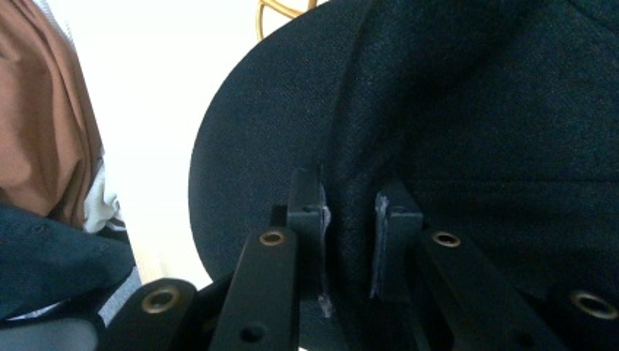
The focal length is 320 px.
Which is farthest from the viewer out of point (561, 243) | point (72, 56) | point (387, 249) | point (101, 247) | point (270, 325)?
point (101, 247)

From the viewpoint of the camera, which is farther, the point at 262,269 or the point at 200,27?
the point at 200,27

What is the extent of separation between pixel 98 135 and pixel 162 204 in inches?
5.77

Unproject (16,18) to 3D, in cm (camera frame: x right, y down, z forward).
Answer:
(-32.8, -17.6, 35.5)

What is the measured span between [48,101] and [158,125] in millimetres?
137

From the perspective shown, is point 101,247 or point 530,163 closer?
point 530,163

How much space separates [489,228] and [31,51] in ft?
1.545

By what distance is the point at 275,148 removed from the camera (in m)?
0.150

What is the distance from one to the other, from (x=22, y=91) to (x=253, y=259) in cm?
41.1

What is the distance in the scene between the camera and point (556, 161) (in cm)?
12.0

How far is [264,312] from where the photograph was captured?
0.053 m

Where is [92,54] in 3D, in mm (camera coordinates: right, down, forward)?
(-233, -129, 339)

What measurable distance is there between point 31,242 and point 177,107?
247mm

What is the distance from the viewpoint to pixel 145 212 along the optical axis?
1.154 ft

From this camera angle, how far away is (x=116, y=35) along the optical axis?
337mm

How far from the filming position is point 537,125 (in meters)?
0.120

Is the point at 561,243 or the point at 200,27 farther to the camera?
the point at 200,27

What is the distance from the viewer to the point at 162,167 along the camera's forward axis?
0.348 m

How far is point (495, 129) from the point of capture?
0.123 m

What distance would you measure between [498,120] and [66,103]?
435mm

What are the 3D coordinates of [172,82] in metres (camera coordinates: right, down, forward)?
(-0.147, -0.100, 0.341)

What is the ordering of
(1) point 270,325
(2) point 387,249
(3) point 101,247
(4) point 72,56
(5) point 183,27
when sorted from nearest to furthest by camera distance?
1. (1) point 270,325
2. (2) point 387,249
3. (5) point 183,27
4. (4) point 72,56
5. (3) point 101,247

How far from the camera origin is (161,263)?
355 mm
